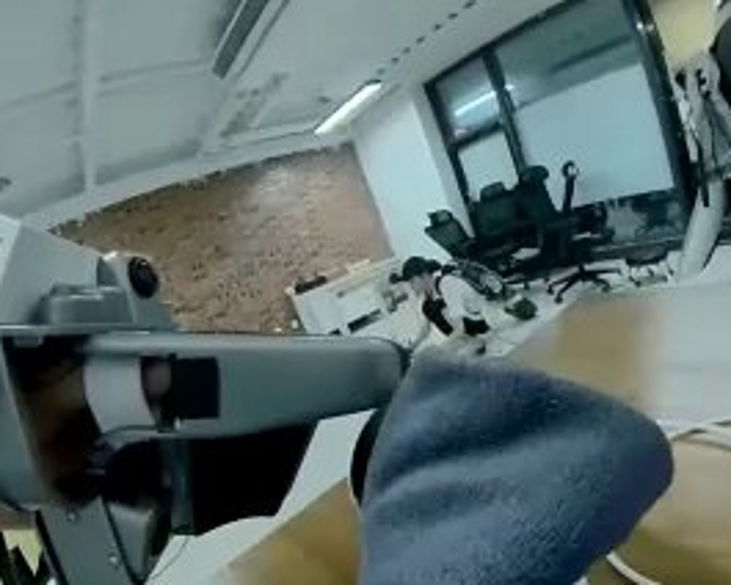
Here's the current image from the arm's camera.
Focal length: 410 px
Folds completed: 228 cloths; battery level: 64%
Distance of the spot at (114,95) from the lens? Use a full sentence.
The camera is separated from the spot at (114,95) by 3.24 meters.

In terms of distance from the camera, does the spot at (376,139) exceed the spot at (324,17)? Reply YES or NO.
YES

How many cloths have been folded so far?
228 cloths have been folded so far.

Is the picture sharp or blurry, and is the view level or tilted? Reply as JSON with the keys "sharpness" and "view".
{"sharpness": "blurry", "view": "tilted"}

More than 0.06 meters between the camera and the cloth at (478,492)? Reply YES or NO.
YES

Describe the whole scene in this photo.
A tilted view shows an office-like room with a brick-patterned wall, dark office chairs and a large dark-framed window. In the foreground, a grey gripper is next to a piece of blue-grey fabric above a pale wooden surface. A person in a dark cap is leaning over in the background.

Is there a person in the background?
Yes, there is a person in the background.

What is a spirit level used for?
A spirit level is used to check whether a surface is perfectly horizontal or vertical.

